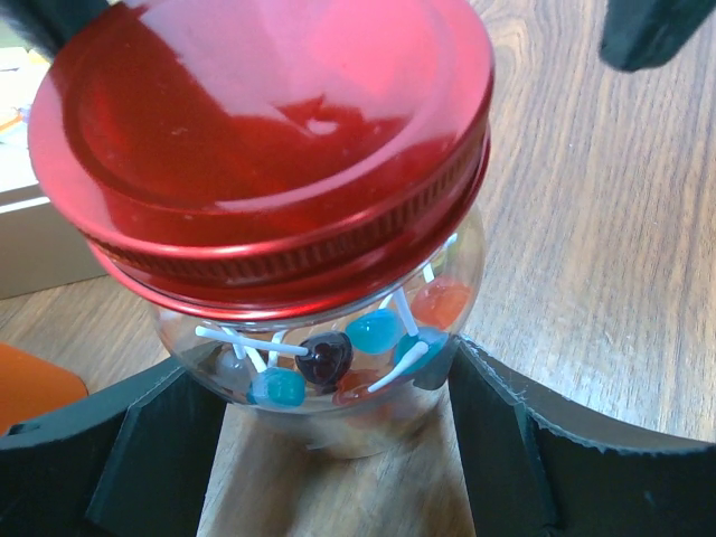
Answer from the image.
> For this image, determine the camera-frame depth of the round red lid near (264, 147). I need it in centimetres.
It's about 5.3 centimetres away.
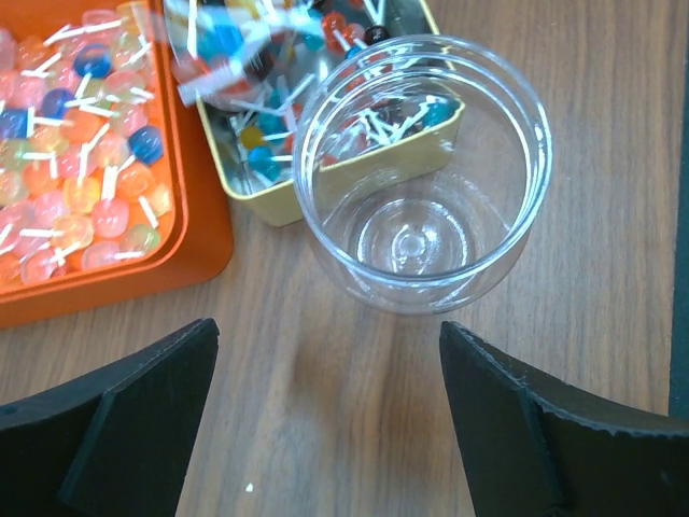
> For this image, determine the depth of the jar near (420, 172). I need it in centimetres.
It's about 22.3 centimetres away.
